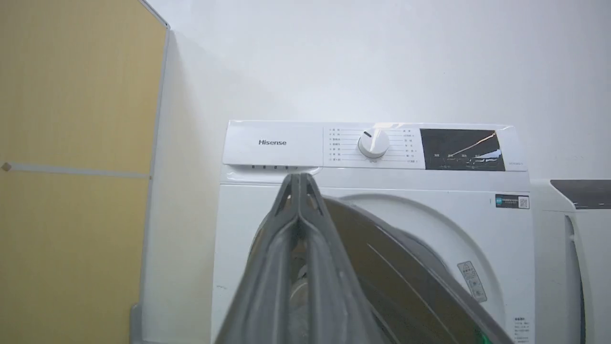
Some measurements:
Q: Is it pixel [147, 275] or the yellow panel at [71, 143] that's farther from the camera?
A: I'd go with pixel [147, 275].
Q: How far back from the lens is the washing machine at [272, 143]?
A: The depth is 50.4 centimetres.
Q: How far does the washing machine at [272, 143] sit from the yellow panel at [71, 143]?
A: It's about 65.6 centimetres.
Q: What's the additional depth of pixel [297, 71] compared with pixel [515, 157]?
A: Around 55.7 centimetres, I think.
